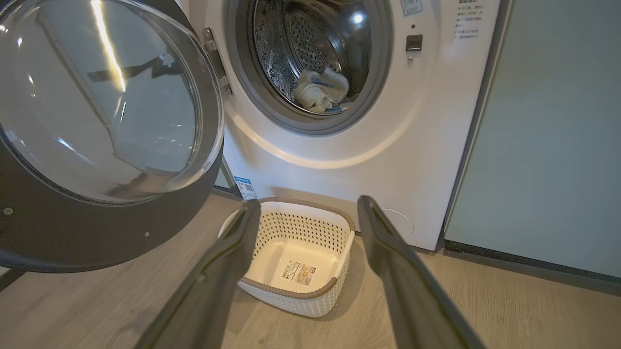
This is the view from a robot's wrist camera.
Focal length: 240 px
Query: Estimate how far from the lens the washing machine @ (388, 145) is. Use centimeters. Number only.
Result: 45.8
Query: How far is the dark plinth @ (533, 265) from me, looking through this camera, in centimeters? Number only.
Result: 48.4
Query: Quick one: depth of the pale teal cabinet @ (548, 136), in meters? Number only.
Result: 0.332
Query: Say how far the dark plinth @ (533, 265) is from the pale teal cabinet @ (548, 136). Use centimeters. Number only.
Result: 32.0
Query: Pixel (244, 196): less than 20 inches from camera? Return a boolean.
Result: false
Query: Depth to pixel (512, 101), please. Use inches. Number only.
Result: 12.9
